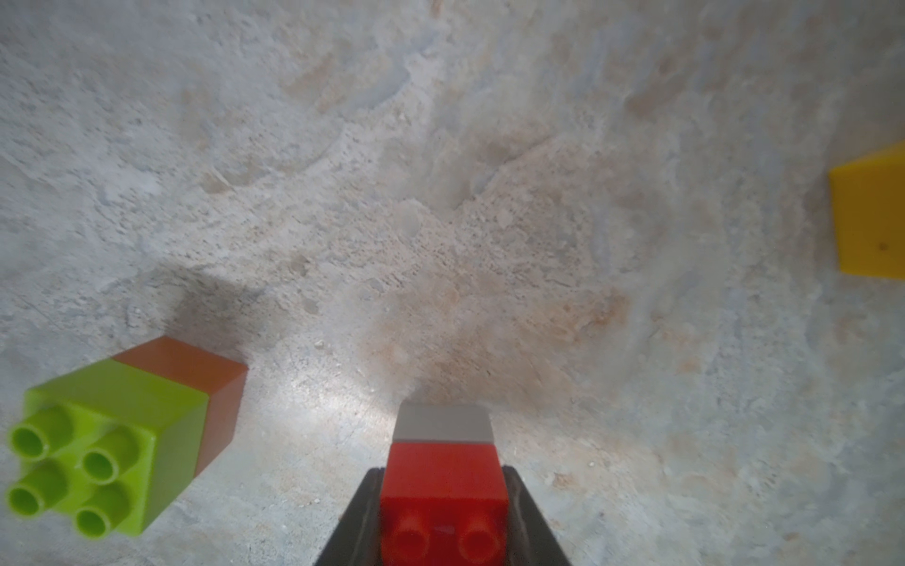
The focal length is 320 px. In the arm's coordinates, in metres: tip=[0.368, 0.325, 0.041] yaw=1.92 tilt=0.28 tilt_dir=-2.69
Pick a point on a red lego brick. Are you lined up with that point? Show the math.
Red lego brick: at (443, 489)
Going straight down, the gripper lands at: (440, 481)
Error right in the picture ≈ 0.001 m
Error up in the picture ≈ 0.012 m (measured in the arm's xy plane; from this camera angle, the point appears below the landing spot)
Picture right, in the arm's axes = (cos(yaw), sin(yaw)) = (cos(1.92), sin(1.92)) = (-0.342, 0.940)
Picture up, in the arm's axes = (-sin(yaw), cos(yaw)) = (-0.940, -0.342)
Move = error right * picture right + error up * picture up = 0.001 * (-0.342, 0.940) + 0.012 * (-0.940, -0.342) = (-0.012, -0.003) m
Target = tip + move = (0.368, 0.325) + (-0.012, -0.003) = (0.356, 0.322) m
Distance to move = sqrt((-0.012)^2 + (-0.003)^2) = 0.012 m
Lined up (within 0.02 m)? 0.012 < 0.02, so yes
